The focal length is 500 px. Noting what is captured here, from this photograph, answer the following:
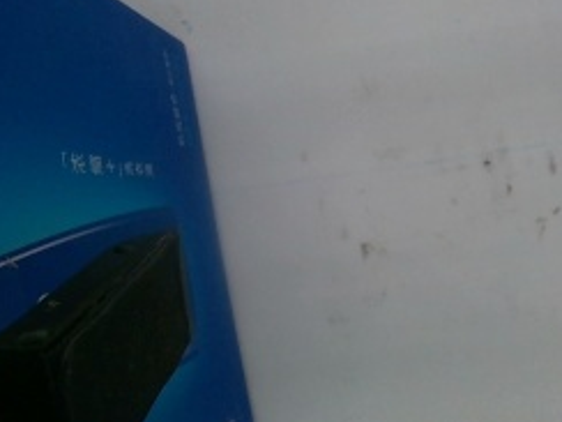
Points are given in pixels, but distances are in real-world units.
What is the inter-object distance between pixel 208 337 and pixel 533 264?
0.17 metres

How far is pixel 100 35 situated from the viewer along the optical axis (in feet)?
0.68

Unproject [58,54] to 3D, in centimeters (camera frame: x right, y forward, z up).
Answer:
(-7.3, 17.9, 5.2)

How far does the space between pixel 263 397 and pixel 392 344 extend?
0.08 metres

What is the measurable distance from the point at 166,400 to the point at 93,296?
142 mm

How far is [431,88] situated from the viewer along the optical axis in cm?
24.7

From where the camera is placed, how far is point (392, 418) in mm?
262

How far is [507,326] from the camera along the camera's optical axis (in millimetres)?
242

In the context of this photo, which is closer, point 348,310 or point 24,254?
point 24,254

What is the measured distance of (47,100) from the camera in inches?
6.70

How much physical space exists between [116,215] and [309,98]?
0.392ft

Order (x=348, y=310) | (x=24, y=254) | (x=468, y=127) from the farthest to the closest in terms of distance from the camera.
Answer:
(x=348, y=310), (x=468, y=127), (x=24, y=254)

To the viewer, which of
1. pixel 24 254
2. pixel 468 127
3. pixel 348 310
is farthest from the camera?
pixel 348 310

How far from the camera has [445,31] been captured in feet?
0.80

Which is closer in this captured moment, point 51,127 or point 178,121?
point 51,127

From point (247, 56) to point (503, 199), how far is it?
154 millimetres

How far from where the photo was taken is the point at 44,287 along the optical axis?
15.5cm

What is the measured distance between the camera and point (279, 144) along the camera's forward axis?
27.1 cm

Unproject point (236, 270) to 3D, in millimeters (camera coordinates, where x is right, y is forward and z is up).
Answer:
(-24, 282, -33)

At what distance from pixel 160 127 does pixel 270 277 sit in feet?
0.32

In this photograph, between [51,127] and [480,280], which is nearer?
[51,127]

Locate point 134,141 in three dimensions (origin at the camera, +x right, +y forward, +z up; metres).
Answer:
(-0.059, 0.217, 0.028)

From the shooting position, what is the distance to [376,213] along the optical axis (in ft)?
0.85
